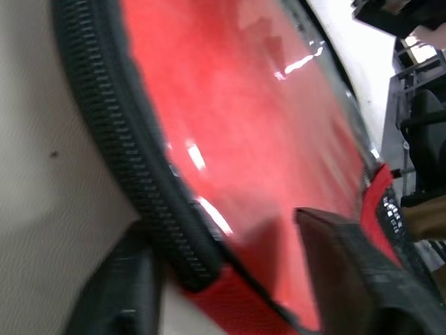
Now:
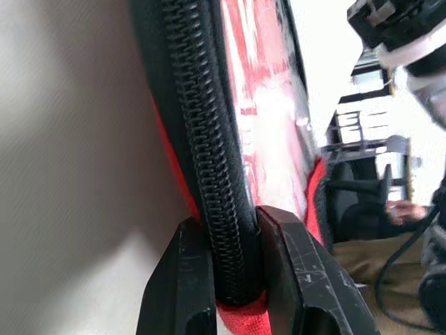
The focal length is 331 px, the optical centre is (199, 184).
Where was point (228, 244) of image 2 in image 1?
moved
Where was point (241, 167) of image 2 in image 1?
moved
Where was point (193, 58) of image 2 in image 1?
moved
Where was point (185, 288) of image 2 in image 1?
on the gripper
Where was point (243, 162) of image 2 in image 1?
moved
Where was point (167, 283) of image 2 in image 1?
on the gripper
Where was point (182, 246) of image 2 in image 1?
on the gripper
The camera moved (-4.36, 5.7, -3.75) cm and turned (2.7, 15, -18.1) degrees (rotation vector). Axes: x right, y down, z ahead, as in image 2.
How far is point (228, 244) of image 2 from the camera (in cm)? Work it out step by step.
In image 1: it moved, so can't triangulate
Depth by eye ≈ 7.4 cm
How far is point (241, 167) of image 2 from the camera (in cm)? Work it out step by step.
In image 1: it moved, so can't triangulate
Depth by eye ≈ 7.2 cm
